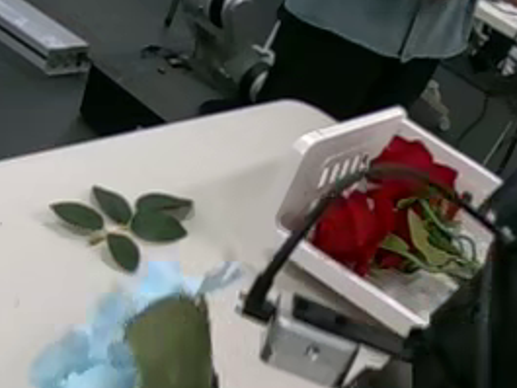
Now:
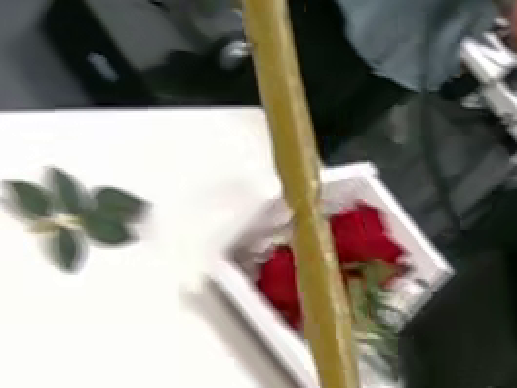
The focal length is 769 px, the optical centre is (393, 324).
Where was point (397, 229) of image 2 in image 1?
[443, 156]
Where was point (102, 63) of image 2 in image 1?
hidden
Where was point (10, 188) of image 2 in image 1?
[56, 211]
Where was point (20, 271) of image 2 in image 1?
[83, 280]
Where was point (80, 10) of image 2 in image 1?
[112, 92]
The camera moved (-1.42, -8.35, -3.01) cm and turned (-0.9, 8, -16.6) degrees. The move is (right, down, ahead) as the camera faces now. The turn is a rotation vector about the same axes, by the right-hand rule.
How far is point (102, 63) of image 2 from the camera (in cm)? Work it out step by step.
Match in image 1: hidden, so can't triangulate
Depth by eye ≈ 215.2 cm
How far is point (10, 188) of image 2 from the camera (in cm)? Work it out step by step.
Match in image 1: (56, 211)
Lens distortion: small
Without the rotation = (56, 211) rotated by (0.9, -8, 16.6) degrees = (-28, 75)
Parallax in y = 75 − 188 = -113 px
Pixels from centre = 75 − 324 = -249 px
Depth = (focal length × move down − pixels from centre × move ahead) / parallax = (769 × (-8.35) − (-249) × (-3.01)) / (-113) = (-6421.15 − 749.49) / (-113) = -7170.64 / (-113) = 63.5 cm
